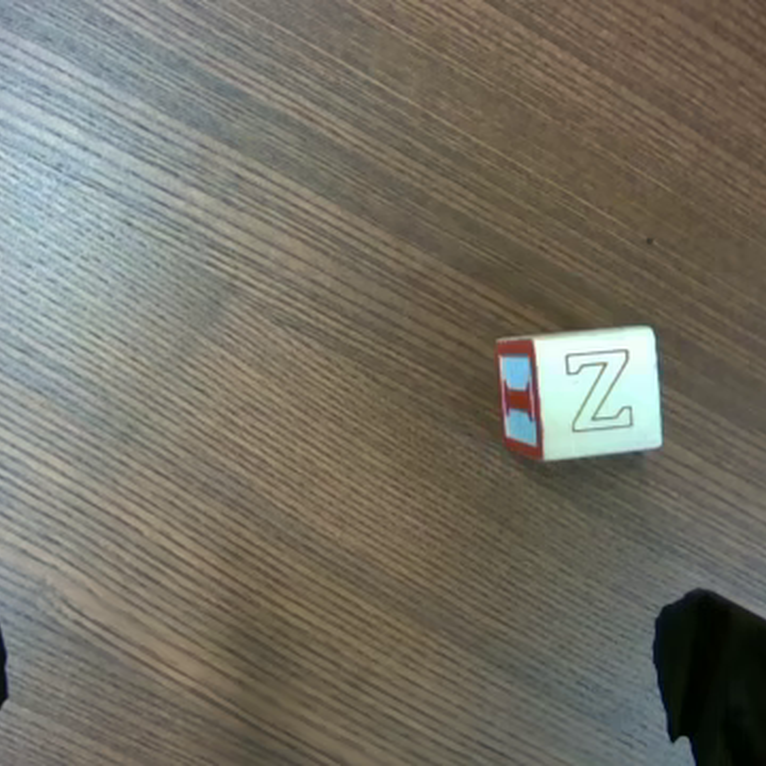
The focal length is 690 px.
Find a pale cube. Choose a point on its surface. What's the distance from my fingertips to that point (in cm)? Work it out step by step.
Where the fingertips would meet: at (336, 629), depth ≈ 9.5 cm
Pale cube: at (579, 375), depth ≈ 16.3 cm
Forward = object depth − fingertip depth = 16.3 − 9.5 = 6.8 cm
Right of the fingertips ≈ 5.7 cm
Down from the fingertips ≈ -3.6 cm
Distance = √(forward² + right² + down²) = √(6.8² + 5.7² + (-3.6)²) = 9.6 cm
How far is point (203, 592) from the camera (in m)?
0.188
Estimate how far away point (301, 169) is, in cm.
18.7
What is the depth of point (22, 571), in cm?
18.3
